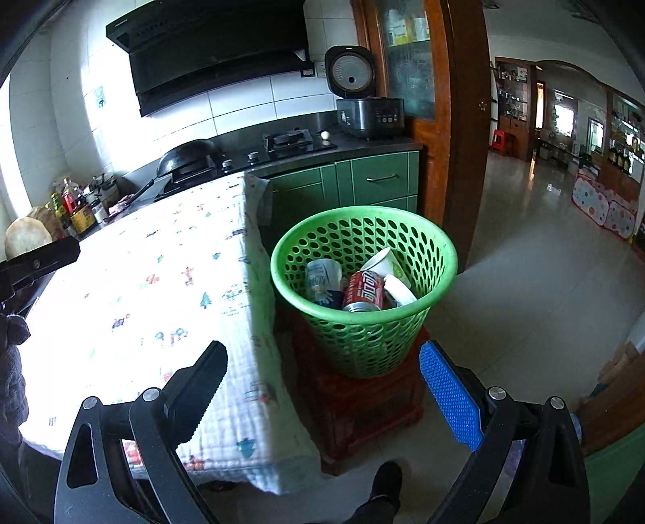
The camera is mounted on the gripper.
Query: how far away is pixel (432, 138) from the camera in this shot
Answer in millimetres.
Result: 842 millimetres
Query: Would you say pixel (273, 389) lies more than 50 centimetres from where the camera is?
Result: no
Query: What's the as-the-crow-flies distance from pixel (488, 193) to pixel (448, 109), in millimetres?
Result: 1958 millimetres
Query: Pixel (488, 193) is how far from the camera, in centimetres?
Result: 211.9 centimetres
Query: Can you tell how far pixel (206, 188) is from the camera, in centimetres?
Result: 64.8 centimetres
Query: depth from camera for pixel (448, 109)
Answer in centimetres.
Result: 68.9 centimetres
